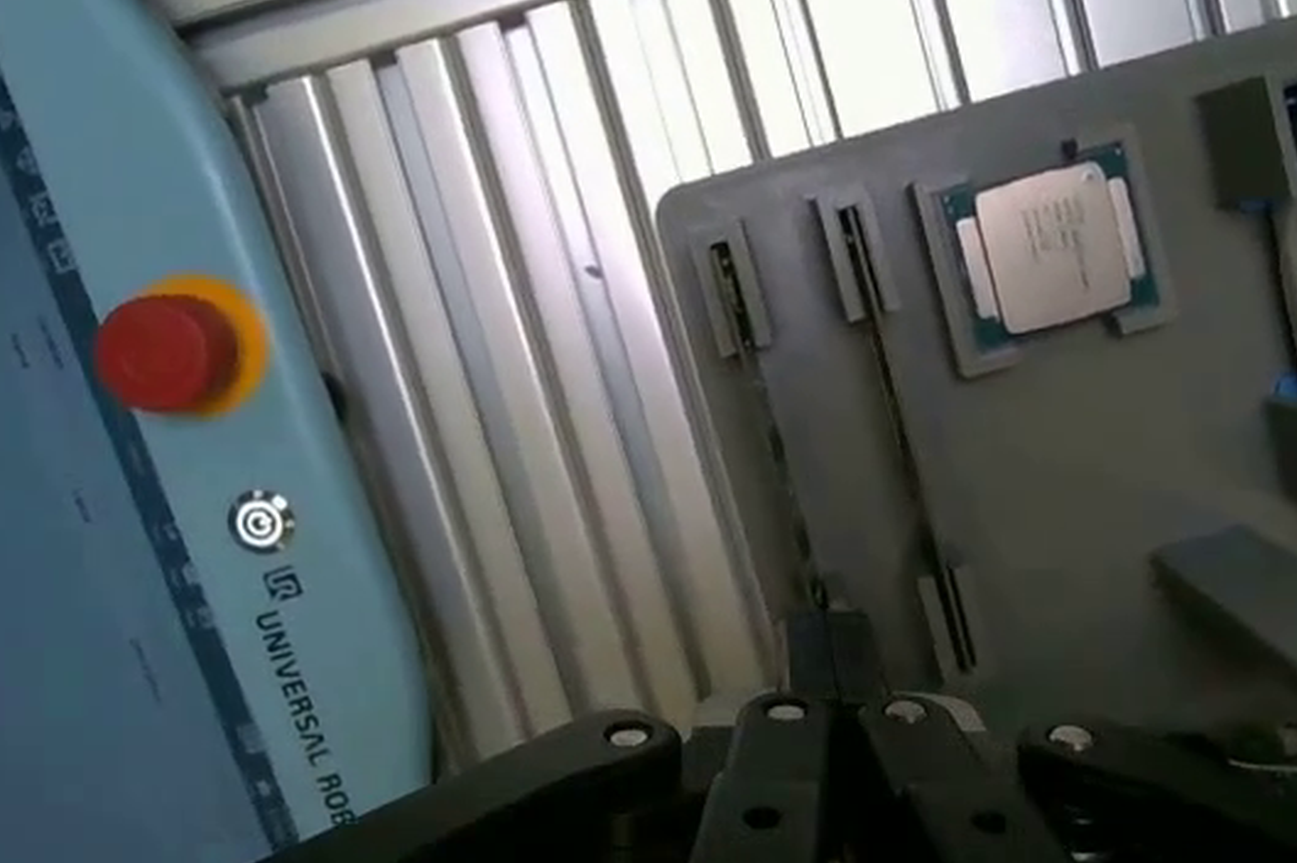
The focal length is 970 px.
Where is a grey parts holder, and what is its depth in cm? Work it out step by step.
Position in the image: (1102, 449)
Edges: (990, 101), (1152, 715)
Span in pixels = √((1152 − 990)² + (715 − 101)²) = 635 px
Physical span ≈ 19.4 cm
Depth = focal length × physical span ÷ span in pixels = 970 × 19.4 ÷ 635 = 29.6 cm
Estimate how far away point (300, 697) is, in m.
0.26
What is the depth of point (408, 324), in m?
0.29
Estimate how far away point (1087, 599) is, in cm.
29.3
